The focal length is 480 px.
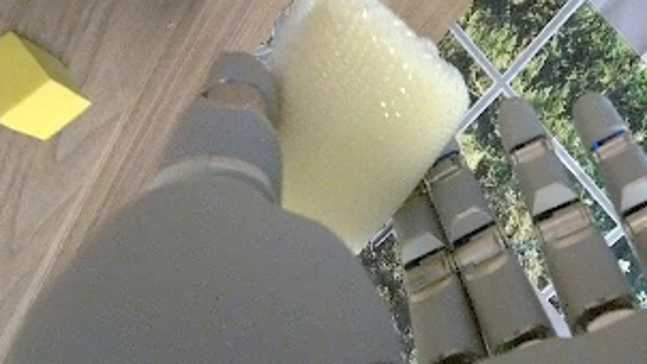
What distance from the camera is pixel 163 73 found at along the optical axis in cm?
30.2

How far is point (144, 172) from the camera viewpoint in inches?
14.22

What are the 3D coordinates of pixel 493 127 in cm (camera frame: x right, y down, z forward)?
(19.1, -5.7, 51.0)

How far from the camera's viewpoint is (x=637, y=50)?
1.393 ft

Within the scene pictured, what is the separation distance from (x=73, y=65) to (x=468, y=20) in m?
0.394

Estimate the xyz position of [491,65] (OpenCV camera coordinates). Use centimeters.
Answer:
(18.7, -12.0, 50.9)

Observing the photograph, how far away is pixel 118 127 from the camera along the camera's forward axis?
1.029 ft

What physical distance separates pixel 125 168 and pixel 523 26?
1.285 feet

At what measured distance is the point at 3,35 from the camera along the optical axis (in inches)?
9.08

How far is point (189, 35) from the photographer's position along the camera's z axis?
0.962 ft

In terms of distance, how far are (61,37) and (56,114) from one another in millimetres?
32

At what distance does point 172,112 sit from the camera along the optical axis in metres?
0.333

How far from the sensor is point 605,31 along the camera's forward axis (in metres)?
0.441

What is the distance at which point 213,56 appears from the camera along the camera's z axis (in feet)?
1.043

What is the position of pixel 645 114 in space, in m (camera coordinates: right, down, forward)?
(0.322, -0.065, 0.422)
